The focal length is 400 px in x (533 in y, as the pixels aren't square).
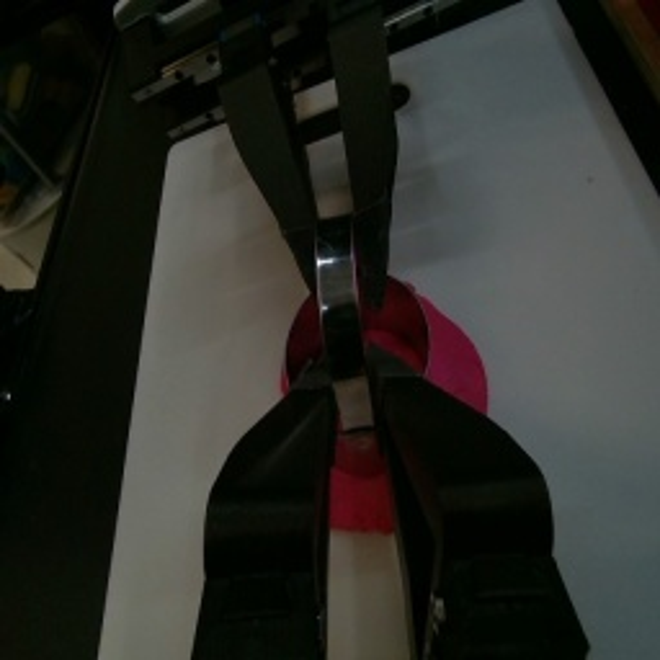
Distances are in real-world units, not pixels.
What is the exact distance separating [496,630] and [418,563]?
4.1cm

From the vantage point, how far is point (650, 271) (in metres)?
0.174

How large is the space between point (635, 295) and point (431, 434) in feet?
0.464

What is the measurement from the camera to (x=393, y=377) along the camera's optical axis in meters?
0.117

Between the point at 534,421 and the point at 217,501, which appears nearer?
the point at 217,501

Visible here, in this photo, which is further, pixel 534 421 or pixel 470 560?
pixel 534 421

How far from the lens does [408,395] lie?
107 mm

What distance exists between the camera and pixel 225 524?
71mm

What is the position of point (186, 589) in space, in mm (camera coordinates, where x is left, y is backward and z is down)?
(65, -185, 89)

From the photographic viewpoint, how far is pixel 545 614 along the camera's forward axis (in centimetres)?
6.4

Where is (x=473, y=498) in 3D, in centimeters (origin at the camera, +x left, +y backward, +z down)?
(-2.6, -7.1, 2.2)

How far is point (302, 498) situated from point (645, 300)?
173mm

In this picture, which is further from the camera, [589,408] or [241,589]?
[589,408]

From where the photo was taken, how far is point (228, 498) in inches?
2.87

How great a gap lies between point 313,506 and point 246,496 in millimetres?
12

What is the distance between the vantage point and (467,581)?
69 mm

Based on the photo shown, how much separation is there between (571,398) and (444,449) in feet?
0.371

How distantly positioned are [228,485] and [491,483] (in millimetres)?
48

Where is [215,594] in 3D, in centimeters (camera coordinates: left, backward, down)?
(1.9, -6.9, 3.4)

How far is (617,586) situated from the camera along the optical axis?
0.140m

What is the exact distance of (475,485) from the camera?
0.072 m
